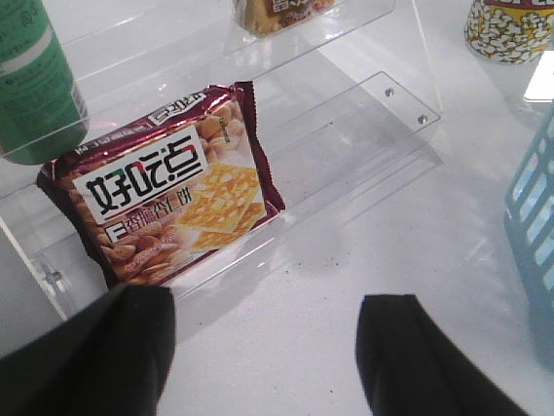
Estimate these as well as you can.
The true width of the red snack bag seen at 169,187 is 13.6 centimetres.
The photo places the red snack bag seen at 169,187 at a depth of 31.3 centimetres.
